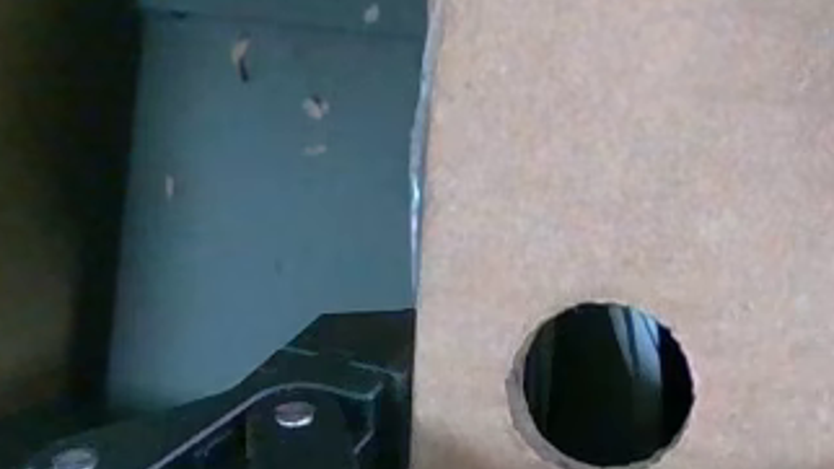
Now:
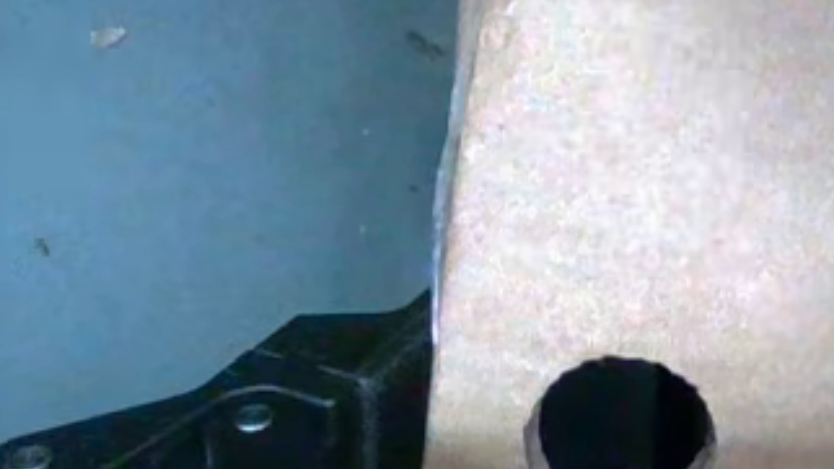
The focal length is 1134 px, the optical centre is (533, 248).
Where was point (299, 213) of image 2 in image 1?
[401, 238]
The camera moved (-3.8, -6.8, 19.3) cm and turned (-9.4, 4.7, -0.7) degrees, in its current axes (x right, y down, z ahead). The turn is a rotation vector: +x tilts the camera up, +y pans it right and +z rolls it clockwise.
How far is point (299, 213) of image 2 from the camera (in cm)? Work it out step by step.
Same point in image 1: (401, 238)
Lens distortion: small
Without the rotation = (401, 238) rotated by (9.4, -4.7, 0.7) degrees = (304, 46)
Disparity in y = 46 - 213 = -167 px
Pixels from centre = 46 - 248 = -202 px
Depth = (focal length · move down - pixels from centre · move ahead) / disparity = (1134 · (-6.8) - (-202) · 19.3) / (-167) = (-7711.2 - (-3898.6)) / (-167) = -3812.6 / (-167) = 22.8 cm
